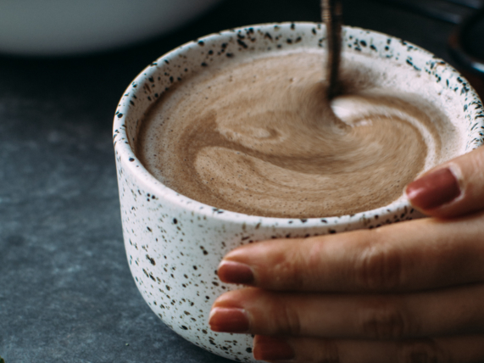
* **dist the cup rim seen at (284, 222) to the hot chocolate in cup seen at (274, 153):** 52 mm
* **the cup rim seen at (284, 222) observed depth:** 276 mm
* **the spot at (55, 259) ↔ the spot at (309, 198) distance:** 112 mm
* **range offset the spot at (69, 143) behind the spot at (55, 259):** 59 mm
